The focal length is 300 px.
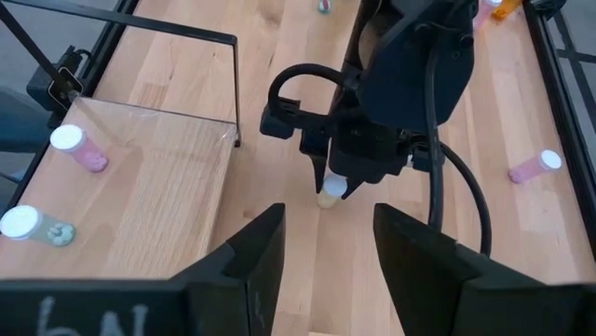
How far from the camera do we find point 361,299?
351mm

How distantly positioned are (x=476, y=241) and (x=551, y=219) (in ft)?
0.42

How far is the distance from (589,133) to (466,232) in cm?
28.2

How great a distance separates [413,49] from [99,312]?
0.18 metres

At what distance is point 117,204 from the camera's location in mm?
316

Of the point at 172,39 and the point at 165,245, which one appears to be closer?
the point at 165,245

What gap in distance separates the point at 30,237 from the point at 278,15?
1.511ft

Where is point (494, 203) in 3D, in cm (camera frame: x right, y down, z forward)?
(28.0, 5.3, 42.4)

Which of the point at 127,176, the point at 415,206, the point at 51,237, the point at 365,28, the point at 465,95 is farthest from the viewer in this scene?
the point at 465,95

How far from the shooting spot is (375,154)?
0.769 feet

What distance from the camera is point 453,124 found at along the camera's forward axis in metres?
0.47

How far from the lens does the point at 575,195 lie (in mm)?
445

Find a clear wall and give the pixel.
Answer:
(140, 118)

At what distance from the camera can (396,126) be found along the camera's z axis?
19.3cm

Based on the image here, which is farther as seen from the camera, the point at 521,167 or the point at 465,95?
the point at 465,95

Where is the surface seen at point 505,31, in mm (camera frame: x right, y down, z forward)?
(404, -260, 577)

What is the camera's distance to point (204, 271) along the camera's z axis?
0.202ft

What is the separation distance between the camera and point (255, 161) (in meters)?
0.41
